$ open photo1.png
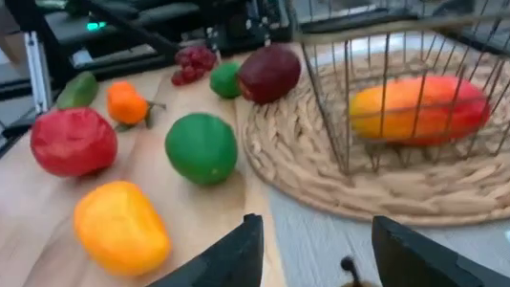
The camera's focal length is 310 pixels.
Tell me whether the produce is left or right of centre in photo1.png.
left
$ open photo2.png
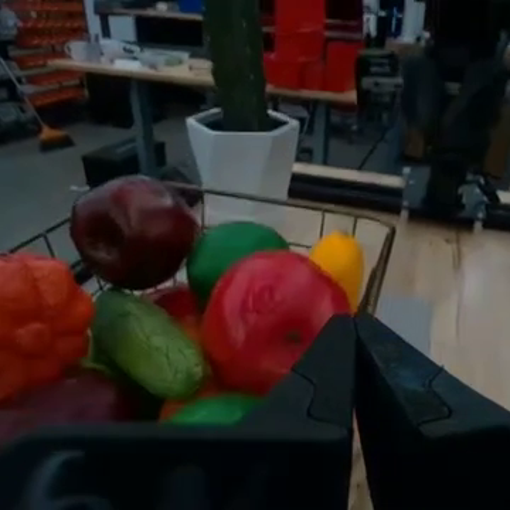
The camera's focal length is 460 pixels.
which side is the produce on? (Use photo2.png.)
left
